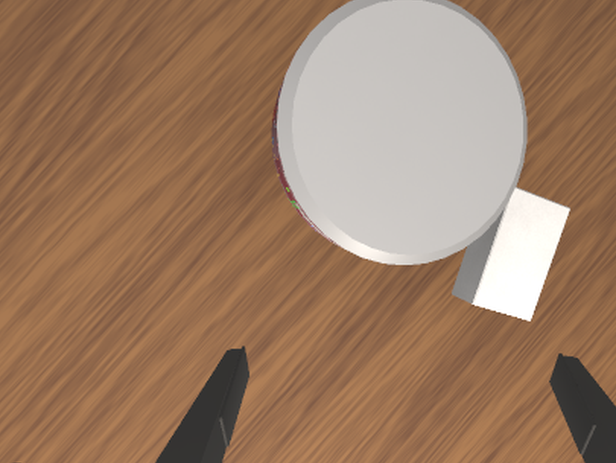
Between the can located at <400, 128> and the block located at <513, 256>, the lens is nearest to the can.
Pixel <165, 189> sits 172 millimetres from the camera.
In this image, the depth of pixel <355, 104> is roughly 143 millimetres.
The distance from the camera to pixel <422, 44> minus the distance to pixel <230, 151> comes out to -30 millimetres.
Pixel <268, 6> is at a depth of 172 millimetres.
